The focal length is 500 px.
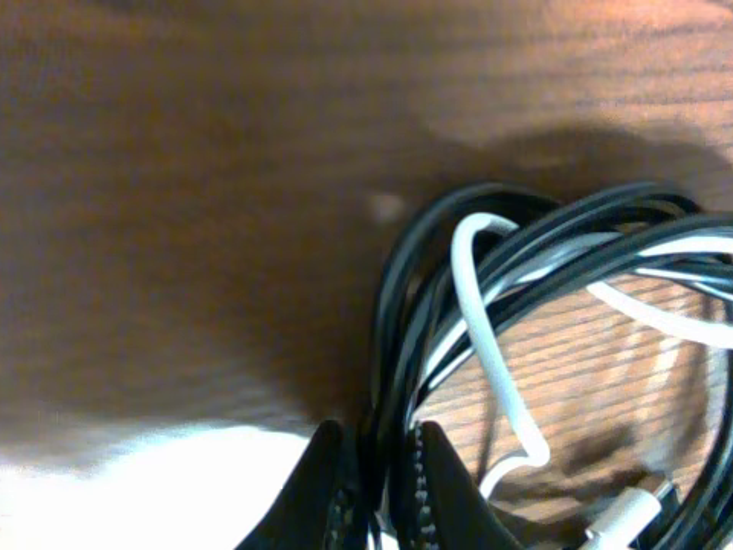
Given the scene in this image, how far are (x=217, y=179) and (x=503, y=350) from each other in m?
0.068

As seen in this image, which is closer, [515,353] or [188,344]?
[188,344]

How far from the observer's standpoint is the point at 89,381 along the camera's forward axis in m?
0.083

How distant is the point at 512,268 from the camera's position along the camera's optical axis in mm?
85

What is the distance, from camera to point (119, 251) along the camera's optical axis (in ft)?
0.254

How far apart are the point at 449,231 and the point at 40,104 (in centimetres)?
6.5

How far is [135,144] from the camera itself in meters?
0.073

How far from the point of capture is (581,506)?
134 millimetres

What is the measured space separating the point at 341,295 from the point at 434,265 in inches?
0.70

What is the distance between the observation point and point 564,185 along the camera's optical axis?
97 mm

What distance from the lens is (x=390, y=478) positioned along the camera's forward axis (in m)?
0.086

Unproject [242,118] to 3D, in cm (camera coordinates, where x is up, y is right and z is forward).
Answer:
(2.4, -1.9, 7.6)

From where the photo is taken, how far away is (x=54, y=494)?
88mm

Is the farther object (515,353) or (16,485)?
(515,353)

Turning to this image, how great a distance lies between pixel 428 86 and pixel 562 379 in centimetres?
7.5

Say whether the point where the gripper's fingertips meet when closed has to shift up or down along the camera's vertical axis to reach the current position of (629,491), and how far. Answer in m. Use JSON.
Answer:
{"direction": "down", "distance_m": 0.024}

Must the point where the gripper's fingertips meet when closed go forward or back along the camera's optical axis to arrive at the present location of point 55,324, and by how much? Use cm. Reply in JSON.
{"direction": "back", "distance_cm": 1.7}

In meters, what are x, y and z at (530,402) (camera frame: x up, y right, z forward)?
(-0.030, 0.039, 0.115)

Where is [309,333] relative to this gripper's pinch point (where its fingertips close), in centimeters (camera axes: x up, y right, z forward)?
(2.3, -1.3, -0.3)

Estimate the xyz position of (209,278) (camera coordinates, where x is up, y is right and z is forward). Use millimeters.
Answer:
(-1, -26, 83)

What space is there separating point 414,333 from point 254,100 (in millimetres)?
46

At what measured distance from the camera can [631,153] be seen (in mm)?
99

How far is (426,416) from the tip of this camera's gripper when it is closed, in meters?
0.016

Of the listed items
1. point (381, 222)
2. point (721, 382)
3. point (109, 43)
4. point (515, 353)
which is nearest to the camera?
point (109, 43)

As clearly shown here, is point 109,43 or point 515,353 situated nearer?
point 109,43

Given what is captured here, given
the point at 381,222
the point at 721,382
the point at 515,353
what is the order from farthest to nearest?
the point at 721,382, the point at 515,353, the point at 381,222

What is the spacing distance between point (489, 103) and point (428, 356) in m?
0.046
